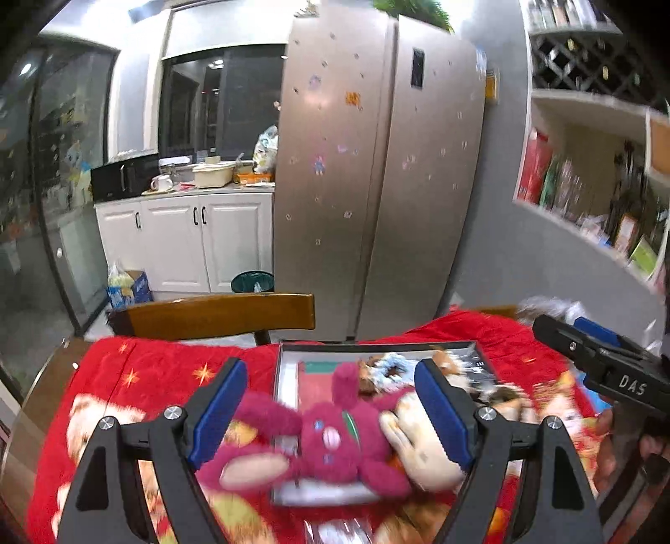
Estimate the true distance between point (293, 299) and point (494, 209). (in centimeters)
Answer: 102.3 cm
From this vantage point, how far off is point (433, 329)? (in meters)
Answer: 0.446 m
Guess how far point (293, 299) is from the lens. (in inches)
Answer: 19.2 in
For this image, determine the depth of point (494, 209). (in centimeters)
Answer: 96.2 cm
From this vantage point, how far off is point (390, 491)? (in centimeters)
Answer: 17.4 cm
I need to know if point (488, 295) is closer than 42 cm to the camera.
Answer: nope
